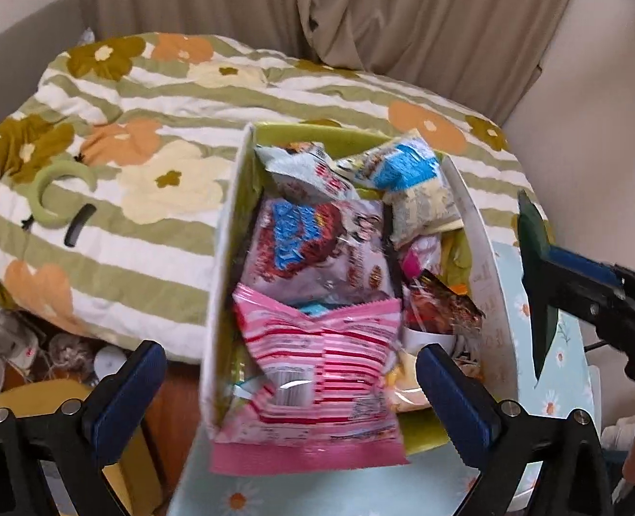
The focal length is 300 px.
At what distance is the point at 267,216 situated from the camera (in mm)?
238

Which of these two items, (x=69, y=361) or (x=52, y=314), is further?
(x=69, y=361)

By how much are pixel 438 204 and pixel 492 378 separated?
0.586 feet

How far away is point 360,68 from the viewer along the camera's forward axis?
3.441ft

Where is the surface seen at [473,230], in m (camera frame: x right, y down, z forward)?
(0.178, -0.031, 0.305)

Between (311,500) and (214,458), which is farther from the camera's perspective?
(311,500)

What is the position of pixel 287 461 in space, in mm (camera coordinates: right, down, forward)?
(-14, 113, 138)

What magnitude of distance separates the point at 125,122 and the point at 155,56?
1.030 ft

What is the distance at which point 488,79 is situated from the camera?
112.9 centimetres

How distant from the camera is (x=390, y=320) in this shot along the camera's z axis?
19.5 cm

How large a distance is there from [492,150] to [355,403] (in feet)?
3.87

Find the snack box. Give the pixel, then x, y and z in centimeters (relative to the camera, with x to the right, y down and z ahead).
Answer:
(224, 264), at (-6.6, 0.5, 20.5)

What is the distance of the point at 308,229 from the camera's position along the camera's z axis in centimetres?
21.3

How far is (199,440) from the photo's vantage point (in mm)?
201

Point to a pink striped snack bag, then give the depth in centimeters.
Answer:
(317, 385), 14.3 centimeters

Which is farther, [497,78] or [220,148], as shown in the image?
[497,78]

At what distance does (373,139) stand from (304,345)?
26.4 cm

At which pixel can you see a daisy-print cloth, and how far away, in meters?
(292, 505), 0.223 meters

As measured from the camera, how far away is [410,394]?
0.625 feet

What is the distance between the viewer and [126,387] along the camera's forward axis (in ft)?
0.23
